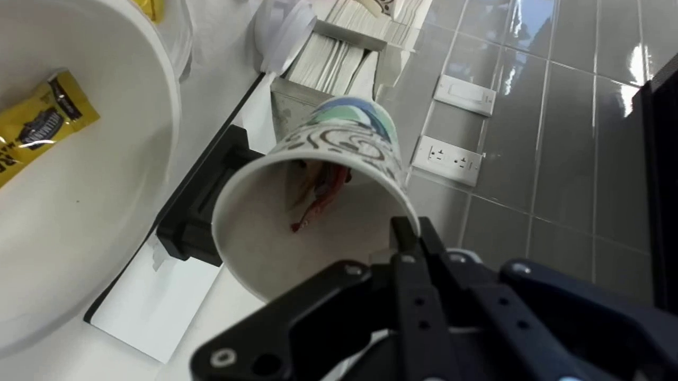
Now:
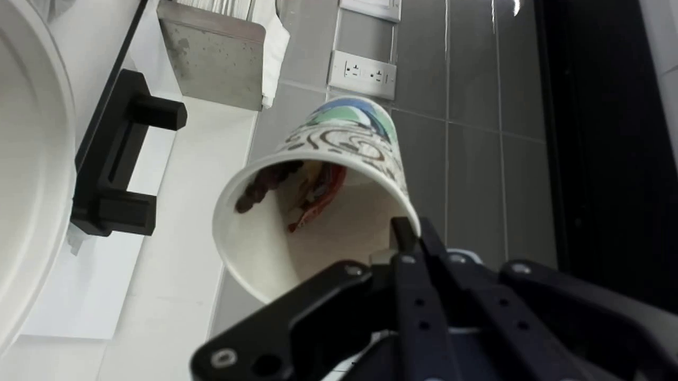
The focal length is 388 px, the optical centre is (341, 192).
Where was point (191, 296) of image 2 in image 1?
hidden
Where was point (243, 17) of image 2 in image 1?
[340, 96]
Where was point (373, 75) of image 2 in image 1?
[457, 161]
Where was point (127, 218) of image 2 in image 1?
[203, 246]
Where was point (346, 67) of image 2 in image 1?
[431, 151]
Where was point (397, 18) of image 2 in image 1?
[489, 112]
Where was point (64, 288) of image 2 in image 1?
[138, 297]
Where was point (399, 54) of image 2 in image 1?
[486, 145]
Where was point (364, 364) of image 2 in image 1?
on the gripper
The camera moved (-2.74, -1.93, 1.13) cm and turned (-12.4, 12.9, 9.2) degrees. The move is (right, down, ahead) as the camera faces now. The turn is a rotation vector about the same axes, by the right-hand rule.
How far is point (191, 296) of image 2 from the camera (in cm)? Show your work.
In image 1: hidden, so can't triangulate
Depth by eye ≈ 48.5 cm
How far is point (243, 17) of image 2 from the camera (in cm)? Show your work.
In image 1: (340, 96)
Lens distortion: small
With the camera's turn undone = (340, 96) rotated by (12.4, -12.9, -9.2) degrees = (222, 5)
Shift in x = 222 − 243 = -21 px
Pixels from centre = 222 − 341 = -119 px
Depth = (focal length × move right − pixels from centre × move ahead) ÷ shift = (388 × (-2.74) − (-119) × 1.13) ÷ (-21) = (-1063.12 − (-134.47)) ÷ (-21) = -928.65 ÷ (-21) = 44.2 cm
